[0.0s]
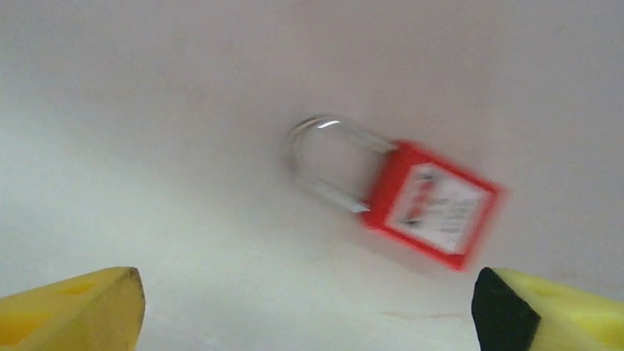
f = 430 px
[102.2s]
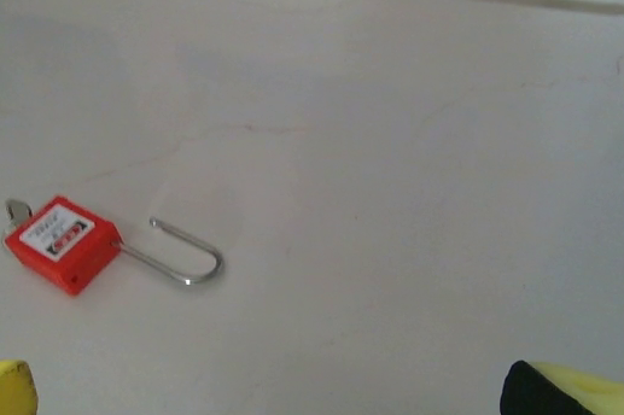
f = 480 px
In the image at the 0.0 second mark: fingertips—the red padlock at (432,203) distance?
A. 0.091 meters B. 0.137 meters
A
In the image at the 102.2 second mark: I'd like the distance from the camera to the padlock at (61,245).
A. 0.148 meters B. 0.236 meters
B
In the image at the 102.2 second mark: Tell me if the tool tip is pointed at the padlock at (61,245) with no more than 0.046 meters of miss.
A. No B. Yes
A
